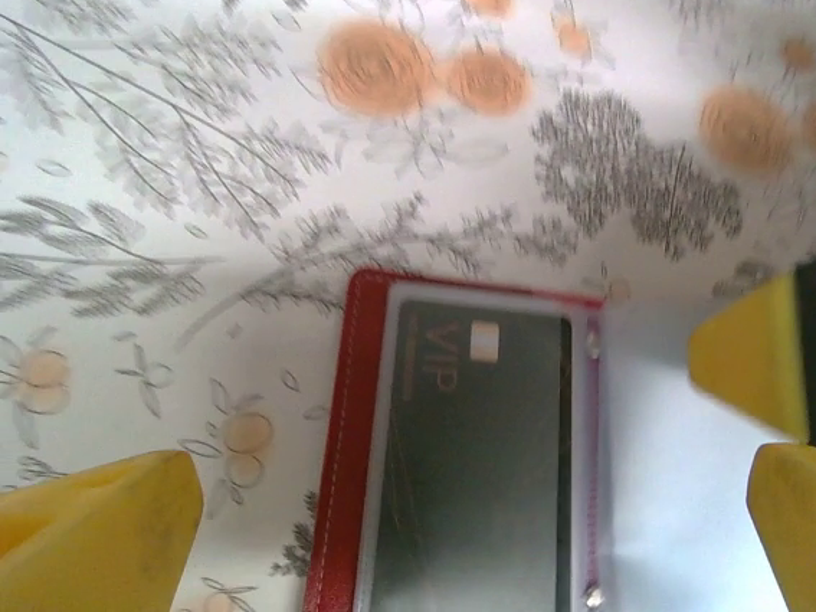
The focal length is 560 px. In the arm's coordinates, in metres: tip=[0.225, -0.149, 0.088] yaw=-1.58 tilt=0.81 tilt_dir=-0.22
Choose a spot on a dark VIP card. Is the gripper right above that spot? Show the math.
Dark VIP card: at (475, 500)
Spot straight below the gripper: (421, 468)
Error right in the picture ≈ 0.015 m
Error up in the picture ≈ -0.009 m
Picture right, in the arm's axes = (cos(yaw), sin(yaw)) = (cos(-1.58), sin(-1.58)) = (-0.009, -1.000)
Picture up, in the arm's axes = (-sin(yaw), cos(yaw)) = (1.000, -0.009)
Move = error right × picture right + error up × picture up = 0.015 × (-0.009, -1.000) + (-0.009) × (1.000, -0.009) = (-0.009, -0.015) m
Goal = tip + move = (0.225, -0.149) + (-0.009, -0.015) = (0.216, -0.164) m
Length of the move = √((-0.009)² + (-0.015)²) = 0.017 m
Lined up (within 0.02 m)? 0.017 < 0.02, so yes
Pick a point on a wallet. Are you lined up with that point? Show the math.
Wallet: at (528, 457)
Spot straight below the gripper: (421, 468)
Error right in the picture ≈ 0.031 m
Error up in the picture ≈ 0.002 m
Picture right, in the arm's axes = (cos(yaw), sin(yaw)) = (cos(-1.58), sin(-1.58)) = (-0.009, -1.000)
Picture up, in the arm's axes = (-sin(yaw), cos(yaw)) = (1.000, -0.009)
Move = error right × picture right + error up × picture up = 0.031 × (-0.009, -1.000) + 0.002 × (1.000, -0.009) = (0.002, -0.031) m
Goal = tip + move = (0.225, -0.149) + (0.002, -0.031) = (0.227, -0.180) m
Length of the move = √(0.002² + (-0.031)²) = 0.031 m
Lined up (within 0.02 m)? 0.031 ≥ 0.02, so no
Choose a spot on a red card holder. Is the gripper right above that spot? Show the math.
Red card holder: at (337, 533)
Spot straight below the gripper: (421, 468)
Error right in the picture ≈ -0.023 m
Error up in the picture ≈ -0.017 m
Picture right, in the arm's axes = (cos(yaw), sin(yaw)) = (cos(-1.58), sin(-1.58)) = (-0.009, -1.000)
Picture up, in the arm's axes = (-sin(yaw), cos(yaw)) = (1.000, -0.009)
Move = error right × picture right + error up × picture up = -0.023 × (-0.009, -1.000) + (-0.017) × (1.000, -0.009) = (-0.017, 0.023) m
Goal = tip + move = (0.225, -0.149) + (-0.017, 0.023) = (0.208, -0.126) m
Length of the move = √((-0.017)² + 0.023²) = 0.029 m
Lined up (within 0.02 m)? 0.029 ≥ 0.02, so no
